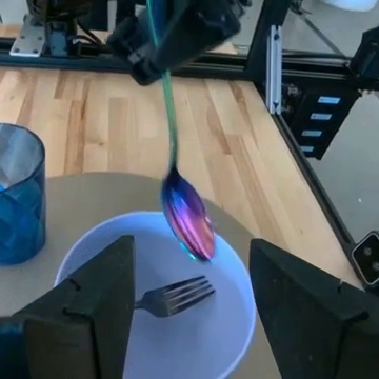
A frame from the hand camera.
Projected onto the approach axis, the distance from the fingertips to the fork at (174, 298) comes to 0.144 m.
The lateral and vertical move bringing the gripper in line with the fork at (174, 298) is 0.004 m to the left and 0.128 m down.
